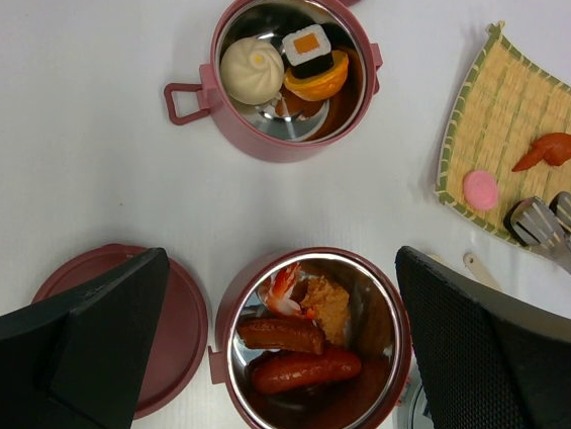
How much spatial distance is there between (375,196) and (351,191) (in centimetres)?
2.7

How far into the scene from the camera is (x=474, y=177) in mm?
426

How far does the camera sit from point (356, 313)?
0.35 meters

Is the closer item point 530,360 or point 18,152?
point 530,360

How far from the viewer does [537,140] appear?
1.512 feet

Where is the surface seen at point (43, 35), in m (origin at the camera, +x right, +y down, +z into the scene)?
(-0.211, -0.156, 0.333)

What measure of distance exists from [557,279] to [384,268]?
224 mm

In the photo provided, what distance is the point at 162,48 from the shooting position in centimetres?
35.9

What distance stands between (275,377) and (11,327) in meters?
0.29

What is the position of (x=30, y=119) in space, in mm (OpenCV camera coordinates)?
(-217, -80, 326)

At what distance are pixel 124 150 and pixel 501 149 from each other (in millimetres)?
403

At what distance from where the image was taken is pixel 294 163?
0.39 metres

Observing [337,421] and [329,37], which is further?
[329,37]

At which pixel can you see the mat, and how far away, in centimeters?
(522, 113), 46.2 centimeters

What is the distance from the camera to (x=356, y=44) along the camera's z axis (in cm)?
35.2

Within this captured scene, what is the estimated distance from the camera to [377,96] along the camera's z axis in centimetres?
41.7

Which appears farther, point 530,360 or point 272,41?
point 272,41

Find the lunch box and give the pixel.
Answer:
(271, 151)

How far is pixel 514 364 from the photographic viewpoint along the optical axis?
7.5 cm
